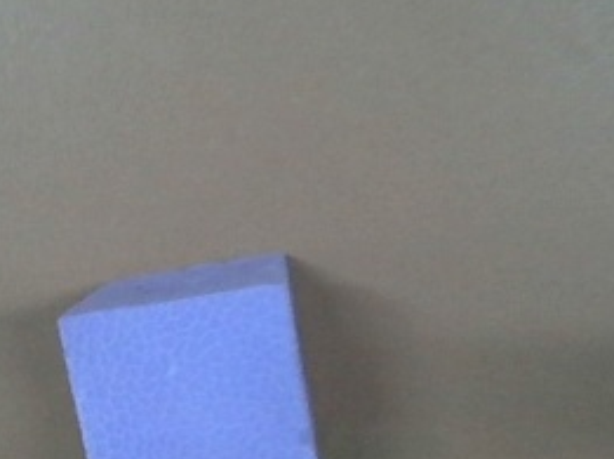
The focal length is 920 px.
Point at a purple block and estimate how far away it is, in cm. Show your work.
Pixel: (187, 373)
Edge pixels: (79, 411), (303, 377)
Apparent span = sqrt((303 - 79)^2 + (411 - 377)^2) = 227 px
Physical span ≈ 5.9 cm
Depth = focal length * physical span / apparent span = 920 * 5.9 / 227 = 23.9 cm
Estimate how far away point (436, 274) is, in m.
0.285
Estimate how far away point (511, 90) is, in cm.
27.4
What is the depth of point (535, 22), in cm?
27.1
